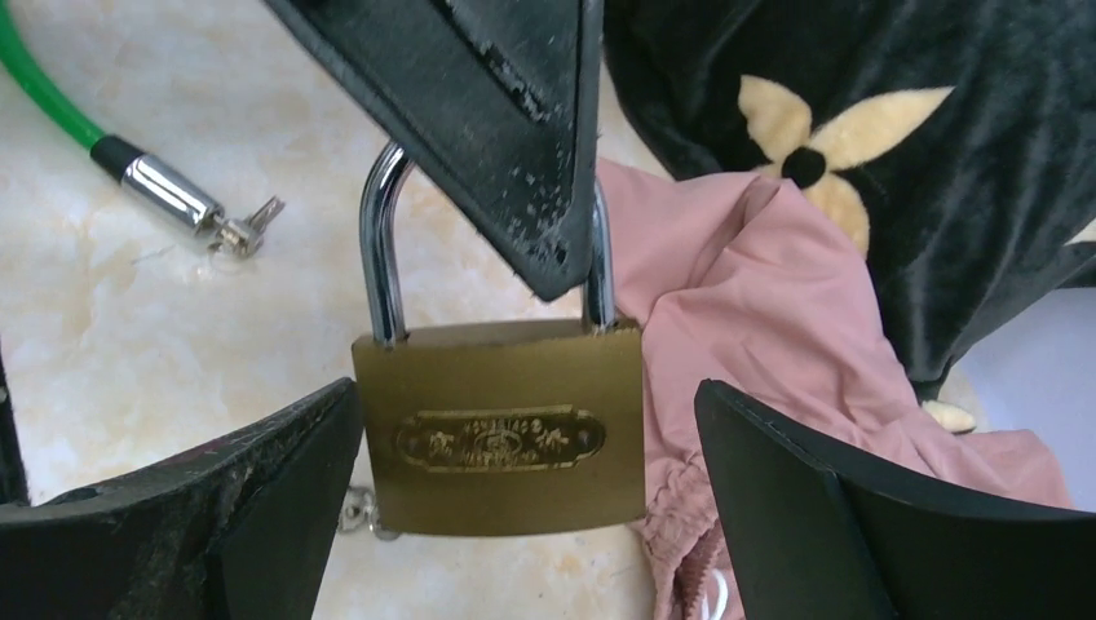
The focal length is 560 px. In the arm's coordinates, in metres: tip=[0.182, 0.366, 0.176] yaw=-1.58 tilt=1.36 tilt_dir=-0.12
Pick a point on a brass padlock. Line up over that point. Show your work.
Brass padlock: pixel (502, 441)
Where the gripper would land: (533, 390)
Gap right in the image ≈ -0.013 m
Gap up in the image ≈ -0.017 m
Image right, in the arm's axes = (cos(yaw), sin(yaw)) = (cos(-1.58), sin(-1.58)) = (-0.009, -1.000)
Image up, in the arm's axes = (-sin(yaw), cos(yaw)) = (1.000, -0.009)
Move = gap right × image right + gap up × image up = -0.013 × (-0.009, -1.000) + (-0.017) × (1.000, -0.009) = (-0.017, 0.013) m
New position = tip + move = (0.182, 0.366) + (-0.017, 0.013) = (0.165, 0.379) m
Length of the move = √((-0.017)² + 0.013²) = 0.021 m
Already lined up (within 0.02 m)? 0.021 ≥ 0.02, so no
